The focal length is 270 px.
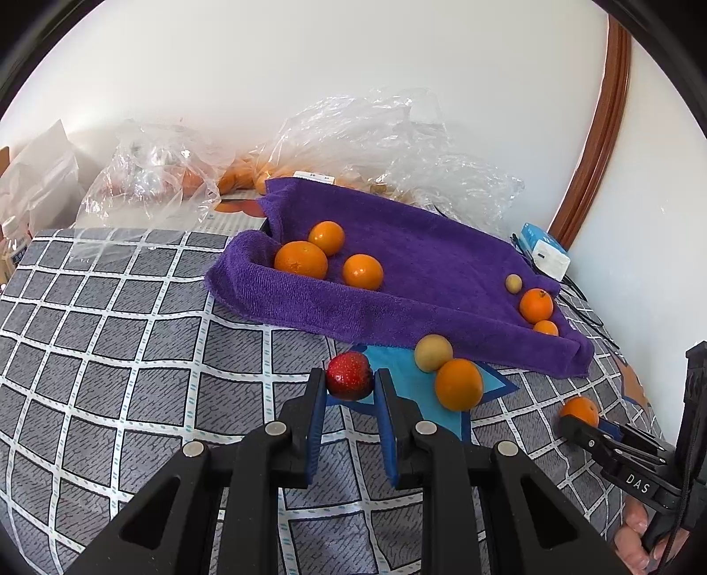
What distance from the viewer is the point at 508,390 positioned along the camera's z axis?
0.19m

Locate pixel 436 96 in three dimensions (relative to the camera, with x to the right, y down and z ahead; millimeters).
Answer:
(153, -369, 351)

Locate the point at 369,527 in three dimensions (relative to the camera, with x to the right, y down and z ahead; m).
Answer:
(0.009, 0.100, 0.094)

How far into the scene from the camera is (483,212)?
427 millimetres

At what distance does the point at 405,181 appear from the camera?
1.237 feet

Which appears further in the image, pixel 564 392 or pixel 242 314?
pixel 564 392

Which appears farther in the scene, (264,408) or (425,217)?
(425,217)

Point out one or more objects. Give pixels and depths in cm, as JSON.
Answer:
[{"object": "strawberry", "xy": [348, 380], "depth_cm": 11.2}]

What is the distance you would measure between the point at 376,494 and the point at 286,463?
7.1 centimetres

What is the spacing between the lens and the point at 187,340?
0.14m

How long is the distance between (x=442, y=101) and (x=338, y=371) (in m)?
0.49

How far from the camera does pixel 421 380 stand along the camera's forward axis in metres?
0.18

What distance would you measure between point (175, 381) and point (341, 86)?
17.85 inches

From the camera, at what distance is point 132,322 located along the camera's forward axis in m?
0.14

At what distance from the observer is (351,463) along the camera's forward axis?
0.12 meters

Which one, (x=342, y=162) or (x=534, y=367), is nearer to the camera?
(x=534, y=367)

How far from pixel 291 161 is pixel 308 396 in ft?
1.13

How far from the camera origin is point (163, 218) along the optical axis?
209 millimetres
